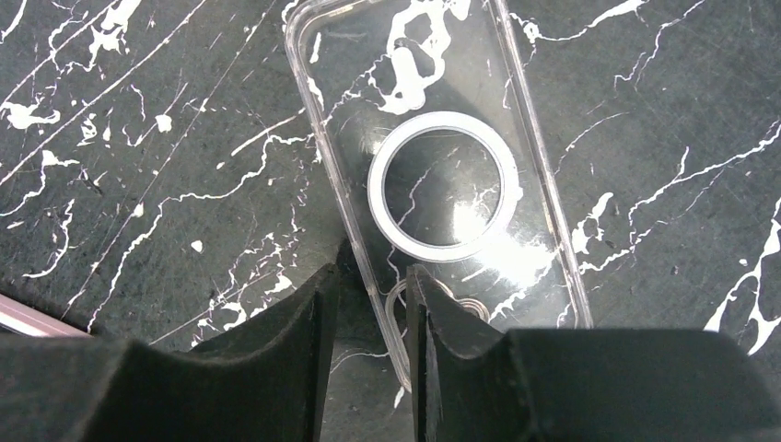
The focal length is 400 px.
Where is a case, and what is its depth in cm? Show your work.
Pixel: (400, 62)
Edges: (338, 201), (539, 136)
Span in the image = √((539 − 338)² + (201 − 136)²) = 211 px
True span ≈ 7.9 cm
Distance from the camera = focal length × true span / span in the image = 400 × 7.9 / 211 = 15.0 cm
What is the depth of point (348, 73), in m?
0.146
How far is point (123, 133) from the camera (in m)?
0.152
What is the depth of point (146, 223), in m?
0.158
